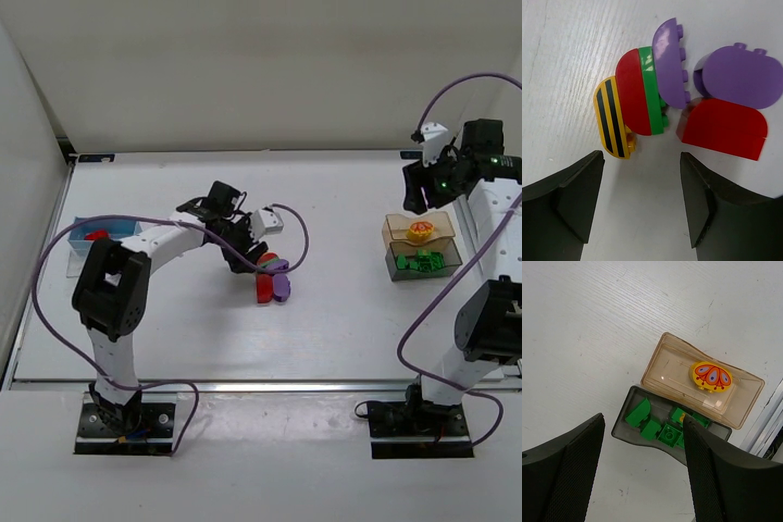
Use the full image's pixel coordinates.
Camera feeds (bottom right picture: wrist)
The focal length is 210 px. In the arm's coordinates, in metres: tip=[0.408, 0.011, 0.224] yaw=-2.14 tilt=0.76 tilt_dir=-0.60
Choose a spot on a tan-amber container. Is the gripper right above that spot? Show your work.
Tan-amber container: pixel (665, 369)
Going straight down, the gripper lands at: (644, 393)
Offset right in the picture ~ 0.035 m
Offset up in the picture ~ 0.032 m
Picture right, in the arm's axes = (cos(yaw), sin(yaw)) = (cos(-2.14), sin(-2.14)) = (-0.539, -0.842)
Picture up, in the arm's axes = (-sin(yaw), cos(yaw)) = (0.842, -0.539)
Move = offset right * picture right + offset up * picture up = 0.035 * (-0.539, -0.842) + 0.032 * (0.842, -0.539) = (0.008, -0.047) m
Target = tip + move = (0.408, 0.011) + (0.008, -0.047) = (0.416, -0.036) m
Length of the move = sqrt(0.008**2 + (-0.047)**2) = 0.048 m
Lined up (within 0.02 m)? 0.048 >= 0.02, so no
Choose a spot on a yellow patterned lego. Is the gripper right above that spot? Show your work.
Yellow patterned lego: pixel (710, 377)
Going straight down, the gripper lands at: (644, 393)
Offset right in the picture ~ 0.101 m
Offset up in the picture ~ 0.022 m
Picture right, in the arm's axes = (cos(yaw), sin(yaw)) = (cos(-2.14), sin(-2.14)) = (-0.539, -0.842)
Picture up, in the arm's axes = (-sin(yaw), cos(yaw)) = (0.842, -0.539)
Move = offset right * picture right + offset up * picture up = 0.101 * (-0.539, -0.842) + 0.022 * (0.842, -0.539) = (-0.036, -0.097) m
Target = tip + move = (0.408, 0.011) + (-0.036, -0.097) = (0.372, -0.086) m
Length of the move = sqrt((-0.036)**2 + (-0.097)**2) = 0.103 m
Lined up (within 0.02 m)? 0.103 >= 0.02, so no
